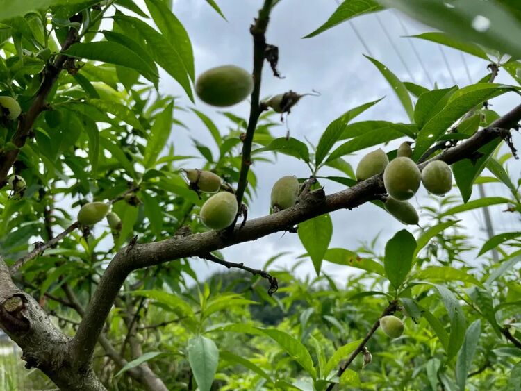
Input: i need the depth for the green leaf at (455, 112)
Output: It's roughly 44.6 cm from the lens.
Input: i need the depth for the fuzzy green fruit at (224, 85)
Output: It's roughly 36.9 cm from the lens.
Input: i need the depth for the thin twig at (246, 269)
Output: It's roughly 44.7 cm from the lens.
Input: i need the depth for the spot at (453, 5)
Output: It's roughly 24.5 cm from the lens.
Input: i need the depth for the spot at (467, 22)
Output: It's roughly 24.6 cm from the lens.
Input: i need the depth for the spot at (10, 312)
Output: It's roughly 47.0 cm from the lens.
Input: need distance the thin twig at (246, 269) to the fuzzy green fruit at (224, 85)
Output: roughly 12.8 cm
Input: For this image, determine the depth of the spot at (219, 86).
Output: 37.2 cm, roughly.
